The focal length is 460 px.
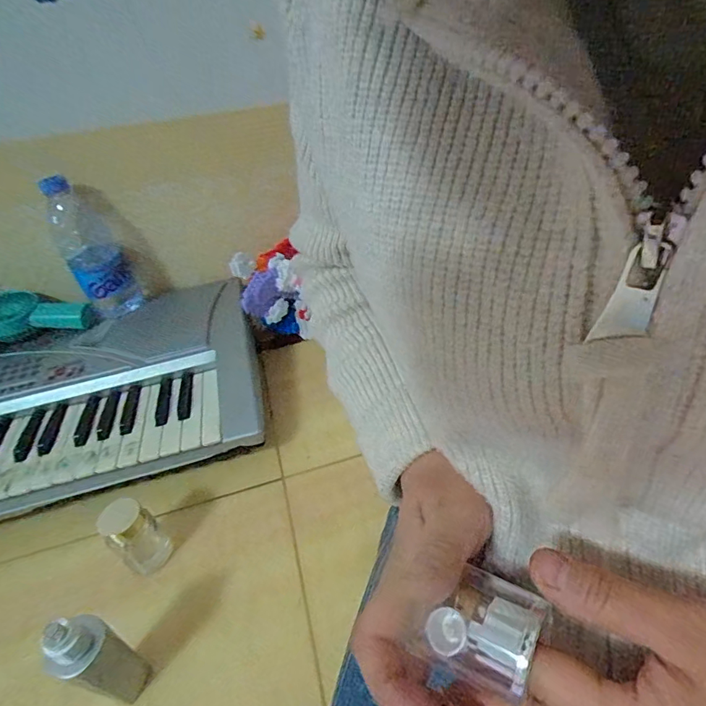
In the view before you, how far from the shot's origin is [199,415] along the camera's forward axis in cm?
54.9

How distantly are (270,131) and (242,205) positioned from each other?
0.118m

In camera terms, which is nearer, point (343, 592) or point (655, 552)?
point (655, 552)

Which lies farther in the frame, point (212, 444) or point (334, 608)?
point (212, 444)

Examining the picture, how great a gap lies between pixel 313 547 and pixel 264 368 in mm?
284

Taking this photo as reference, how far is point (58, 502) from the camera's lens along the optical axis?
0.517m

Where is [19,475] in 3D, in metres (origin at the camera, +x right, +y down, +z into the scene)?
(-0.362, 0.133, 0.502)

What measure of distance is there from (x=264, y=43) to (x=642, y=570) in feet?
2.161

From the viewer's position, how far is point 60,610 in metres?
0.448

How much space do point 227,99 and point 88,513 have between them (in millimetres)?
503

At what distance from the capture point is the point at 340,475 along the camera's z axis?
0.534 m

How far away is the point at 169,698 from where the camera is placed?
1.257ft

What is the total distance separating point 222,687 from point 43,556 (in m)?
0.254

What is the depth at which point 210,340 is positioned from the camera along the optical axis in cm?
63.2

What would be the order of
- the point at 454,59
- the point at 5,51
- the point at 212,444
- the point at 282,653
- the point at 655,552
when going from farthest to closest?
the point at 212,444 → the point at 282,653 → the point at 5,51 → the point at 655,552 → the point at 454,59

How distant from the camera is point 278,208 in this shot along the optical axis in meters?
0.741

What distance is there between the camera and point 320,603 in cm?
43.2

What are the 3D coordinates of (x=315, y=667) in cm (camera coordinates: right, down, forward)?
(-3.2, 26.9, 39.4)

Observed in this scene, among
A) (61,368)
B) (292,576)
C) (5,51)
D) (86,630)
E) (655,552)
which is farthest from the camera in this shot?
(61,368)

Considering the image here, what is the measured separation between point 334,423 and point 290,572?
0.619 feet

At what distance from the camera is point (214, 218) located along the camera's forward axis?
692 mm

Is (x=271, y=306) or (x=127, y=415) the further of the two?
(x=271, y=306)

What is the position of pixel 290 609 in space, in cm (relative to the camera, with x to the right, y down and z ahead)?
(-5.8, 23.6, 42.6)
